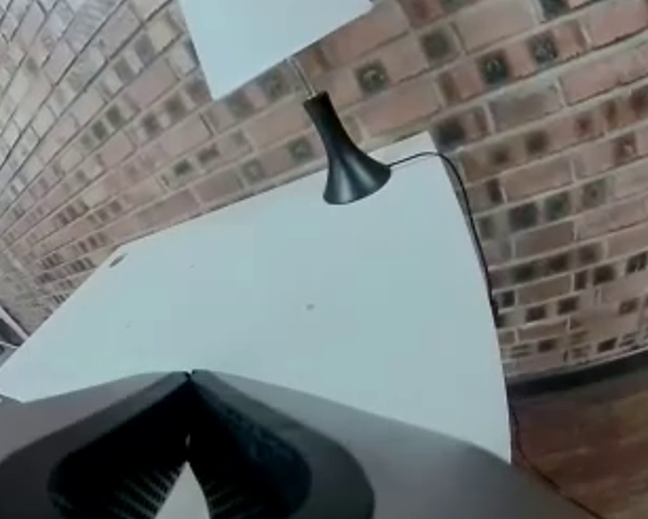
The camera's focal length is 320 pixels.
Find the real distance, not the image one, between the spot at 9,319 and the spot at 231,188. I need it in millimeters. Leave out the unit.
2283

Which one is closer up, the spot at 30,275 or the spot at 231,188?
spot at 231,188

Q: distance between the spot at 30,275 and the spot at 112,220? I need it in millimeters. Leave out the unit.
874

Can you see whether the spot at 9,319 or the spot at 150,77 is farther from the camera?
spot at 9,319

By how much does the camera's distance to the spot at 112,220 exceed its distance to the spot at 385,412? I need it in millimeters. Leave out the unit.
527

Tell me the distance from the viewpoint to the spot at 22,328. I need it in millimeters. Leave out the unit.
1608

